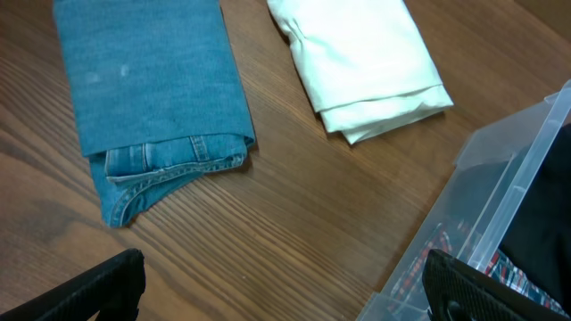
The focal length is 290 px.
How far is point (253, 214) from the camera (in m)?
0.345
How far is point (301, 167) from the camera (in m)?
0.364
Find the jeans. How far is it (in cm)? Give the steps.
Location: (163, 121)
Edges: (75, 116), (238, 78)
Size in pixels = sqrt((238 - 75)^2 + (116 - 78)^2) = 167 px
True size ≈ 17.3 cm
Distance = focal length * true size / size in pixels = 290 * 17.3 / 167 = 30.0 cm
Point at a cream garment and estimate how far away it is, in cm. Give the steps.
Location: (366, 66)
Edges: (301, 79), (416, 28)
Size in pixels = sqrt((416 - 301)^2 + (79 - 28)^2) = 126 px
True size ≈ 16.6 cm
Distance = focal length * true size / size in pixels = 290 * 16.6 / 126 = 38.2 cm
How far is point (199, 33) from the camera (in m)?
0.324
